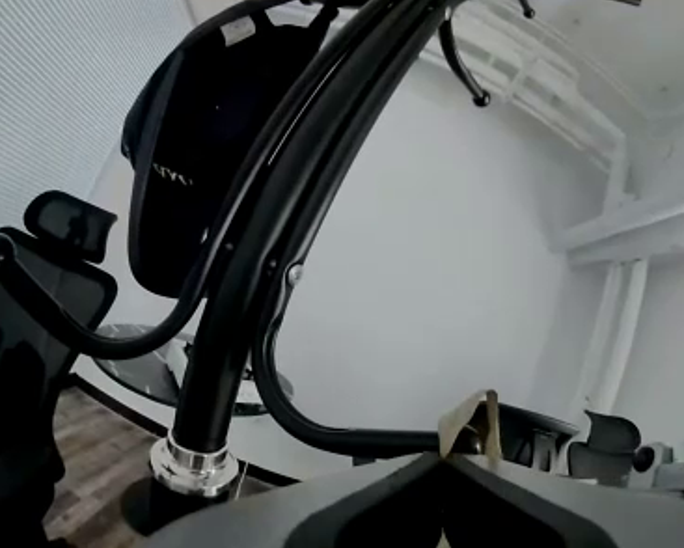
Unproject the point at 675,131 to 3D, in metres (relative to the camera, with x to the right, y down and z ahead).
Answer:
(1.996, -1.082, 0.917)

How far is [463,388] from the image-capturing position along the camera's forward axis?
1.419 meters

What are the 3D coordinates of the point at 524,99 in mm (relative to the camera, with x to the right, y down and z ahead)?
(1047, -1166, 1411)

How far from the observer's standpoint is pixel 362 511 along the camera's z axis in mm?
58

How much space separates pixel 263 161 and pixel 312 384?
1514 millimetres

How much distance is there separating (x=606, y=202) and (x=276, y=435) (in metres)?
2.337

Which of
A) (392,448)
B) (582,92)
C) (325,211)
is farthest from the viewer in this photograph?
(582,92)

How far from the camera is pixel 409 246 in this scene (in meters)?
1.591

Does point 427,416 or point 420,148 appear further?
point 420,148

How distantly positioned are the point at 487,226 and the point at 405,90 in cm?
112.4

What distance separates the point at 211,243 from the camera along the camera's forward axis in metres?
0.152

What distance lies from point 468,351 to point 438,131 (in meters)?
1.441

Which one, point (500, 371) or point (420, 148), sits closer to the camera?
point (500, 371)

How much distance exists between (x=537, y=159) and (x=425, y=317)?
1421 mm

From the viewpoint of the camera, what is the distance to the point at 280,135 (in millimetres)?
162

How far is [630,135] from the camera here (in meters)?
1.302

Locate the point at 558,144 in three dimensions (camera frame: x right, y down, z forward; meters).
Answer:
(1.530, -1.067, 1.644)

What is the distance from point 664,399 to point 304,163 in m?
1.712

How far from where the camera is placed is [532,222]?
1.561 meters

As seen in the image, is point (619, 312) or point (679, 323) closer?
point (679, 323)

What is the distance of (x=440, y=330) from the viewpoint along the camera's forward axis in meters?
1.488

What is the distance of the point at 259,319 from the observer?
0.150 meters

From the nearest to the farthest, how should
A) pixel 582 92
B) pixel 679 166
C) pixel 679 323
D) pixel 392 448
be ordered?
pixel 392 448 → pixel 679 323 → pixel 679 166 → pixel 582 92
